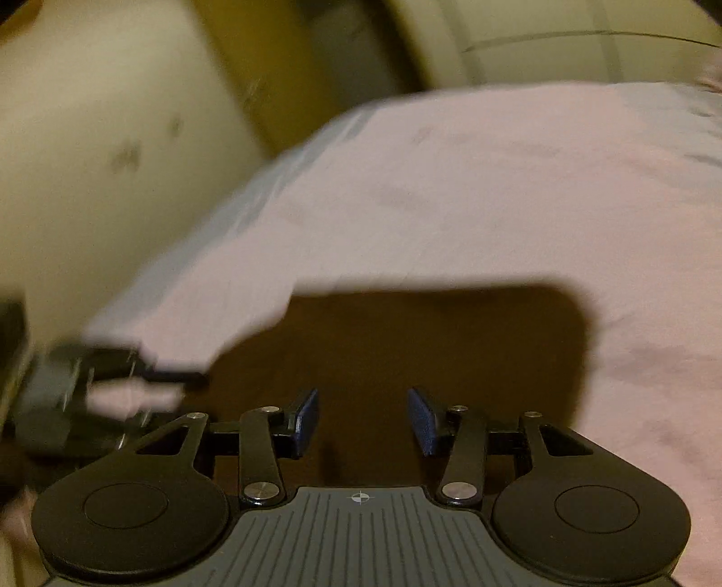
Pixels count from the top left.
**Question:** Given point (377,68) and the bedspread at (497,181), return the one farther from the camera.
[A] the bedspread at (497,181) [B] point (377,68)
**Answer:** [B]

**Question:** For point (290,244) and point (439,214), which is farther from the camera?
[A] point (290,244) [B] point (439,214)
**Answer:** [A]

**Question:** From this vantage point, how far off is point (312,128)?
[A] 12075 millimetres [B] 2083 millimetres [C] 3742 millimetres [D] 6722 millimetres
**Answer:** [B]

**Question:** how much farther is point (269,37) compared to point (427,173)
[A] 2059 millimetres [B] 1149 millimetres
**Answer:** [B]

